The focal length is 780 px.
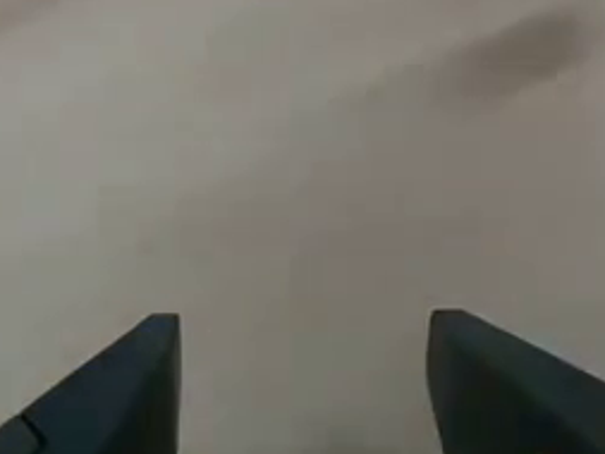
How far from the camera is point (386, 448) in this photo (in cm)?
12.0

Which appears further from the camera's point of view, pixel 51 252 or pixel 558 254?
pixel 51 252

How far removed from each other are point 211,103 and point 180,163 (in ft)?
0.04

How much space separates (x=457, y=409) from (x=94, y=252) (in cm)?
6.6

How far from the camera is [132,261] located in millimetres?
131

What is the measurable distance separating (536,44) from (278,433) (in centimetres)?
7.1

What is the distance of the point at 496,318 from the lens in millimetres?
116

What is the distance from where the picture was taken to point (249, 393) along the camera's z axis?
12.5 cm

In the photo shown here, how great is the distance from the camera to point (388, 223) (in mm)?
120

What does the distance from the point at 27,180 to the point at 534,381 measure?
0.09 m

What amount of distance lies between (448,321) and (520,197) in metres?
0.02

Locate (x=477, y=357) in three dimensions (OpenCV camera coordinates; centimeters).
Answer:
(2.1, 1.6, 9.7)

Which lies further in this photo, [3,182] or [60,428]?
[3,182]

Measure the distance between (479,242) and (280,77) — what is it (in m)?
0.04

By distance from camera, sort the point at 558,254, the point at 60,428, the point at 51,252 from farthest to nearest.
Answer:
the point at 51,252 > the point at 558,254 > the point at 60,428

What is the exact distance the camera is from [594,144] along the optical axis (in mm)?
113

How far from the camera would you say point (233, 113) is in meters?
0.13

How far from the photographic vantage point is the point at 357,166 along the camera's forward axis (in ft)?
0.40

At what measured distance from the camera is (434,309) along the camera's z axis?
0.12 m

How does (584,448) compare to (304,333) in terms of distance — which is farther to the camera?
(304,333)

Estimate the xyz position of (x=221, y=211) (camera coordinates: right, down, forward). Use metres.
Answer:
(-0.013, -0.003, 0.127)

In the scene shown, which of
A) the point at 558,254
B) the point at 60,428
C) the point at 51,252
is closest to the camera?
the point at 60,428

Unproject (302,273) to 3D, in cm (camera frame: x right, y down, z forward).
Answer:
(0.0, 0.7, 12.3)
